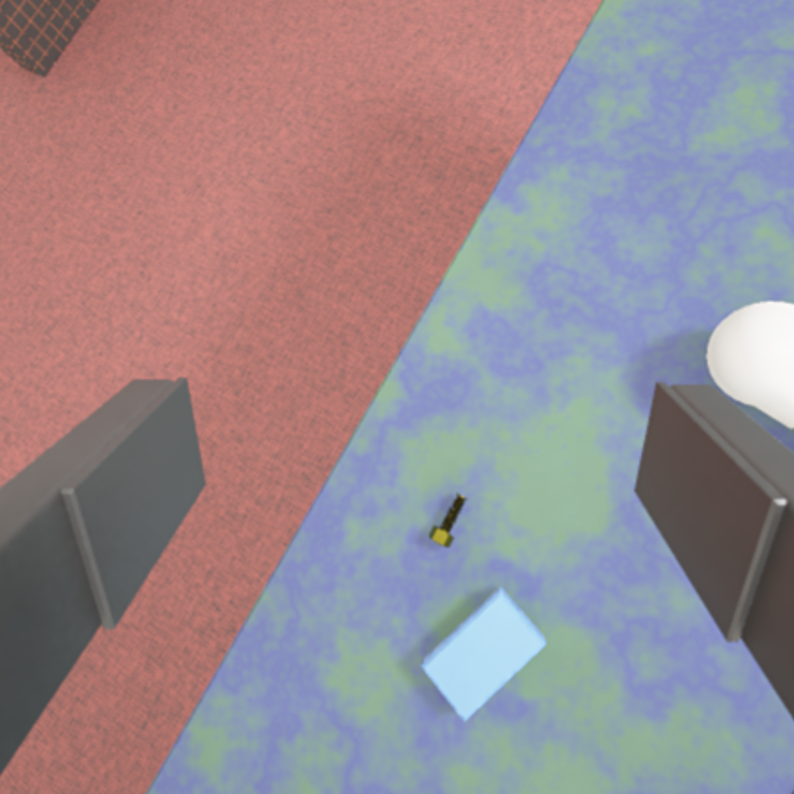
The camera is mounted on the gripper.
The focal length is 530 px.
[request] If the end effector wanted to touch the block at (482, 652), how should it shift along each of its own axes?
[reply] Using the gripper's own axes, the move from the fingertips to the block at (482, 652) is 27 mm to the right, 141 mm down and 69 mm forward.
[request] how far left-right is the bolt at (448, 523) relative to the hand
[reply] Centering the tool tip on the bolt at (448, 523) calls for a sideways translation of 14 mm to the right.
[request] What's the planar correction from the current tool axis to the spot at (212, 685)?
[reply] Centering the claw on the spot at (212, 685) means moving it 95 mm to the left and 181 mm down.
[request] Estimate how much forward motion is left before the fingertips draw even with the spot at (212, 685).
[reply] The along-axis distance from the fingertips to the spot at (212, 685) works out to 82 mm.
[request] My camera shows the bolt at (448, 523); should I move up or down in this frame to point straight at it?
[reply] In the camera picture, the jaws need to travel toward the bolt at (448, 523) by going down.
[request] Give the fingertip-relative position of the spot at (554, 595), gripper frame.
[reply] The hand-frame displacement from the fingertips to the spot at (554, 595) is 59 mm to the right, 129 mm down and 89 mm forward.
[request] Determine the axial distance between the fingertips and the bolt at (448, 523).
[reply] Measured along the approach axis, the fingertips are short of the bolt at (448, 523) by 107 mm.
